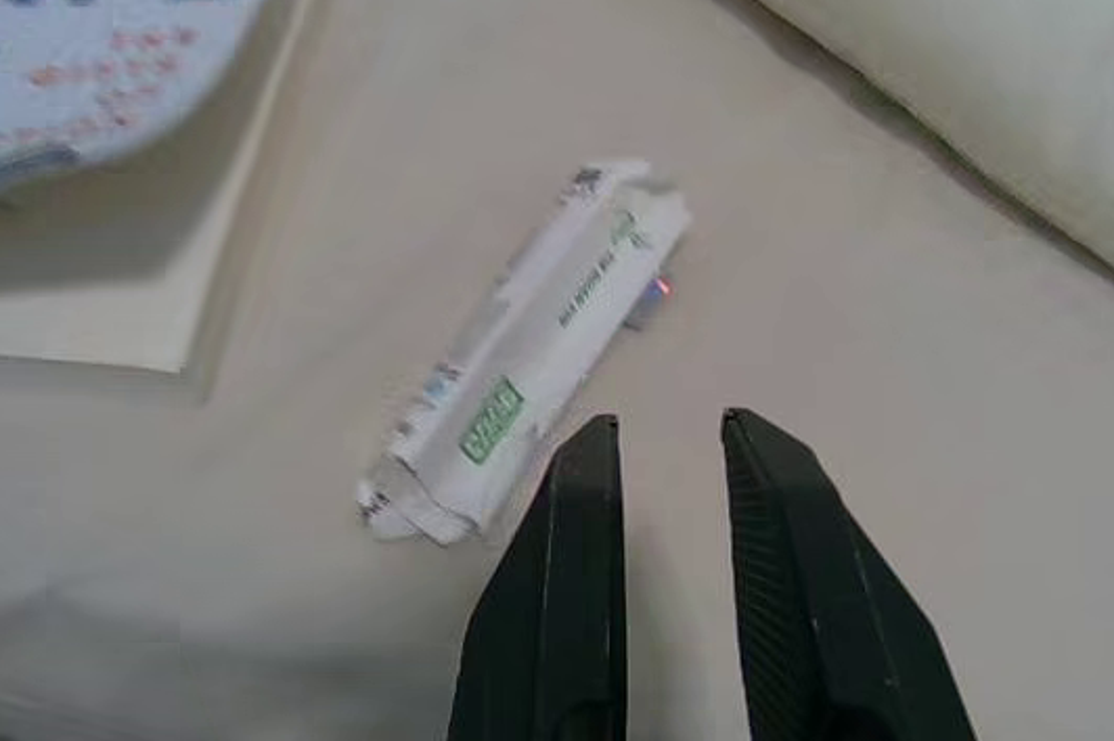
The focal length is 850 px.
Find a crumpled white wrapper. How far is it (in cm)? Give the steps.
Location: (524, 356)
Opposite edges: (469, 322), (574, 390)
Size in the image = √((574 − 469)² + (390 − 322)²) = 125 px
Physical size ≈ 3.3 cm
Depth = focal length × physical size ÷ size in the image = 850 × 3.3 ÷ 125 = 22.4 cm
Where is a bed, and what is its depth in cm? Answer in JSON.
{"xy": [897, 384], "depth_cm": 25.3}
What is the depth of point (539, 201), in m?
0.270
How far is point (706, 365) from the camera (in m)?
0.245
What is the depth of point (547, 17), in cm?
32.6
